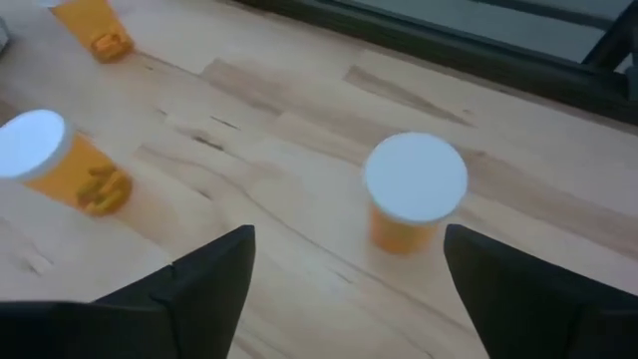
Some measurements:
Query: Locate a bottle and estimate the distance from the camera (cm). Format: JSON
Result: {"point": [414, 203], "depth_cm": 14}
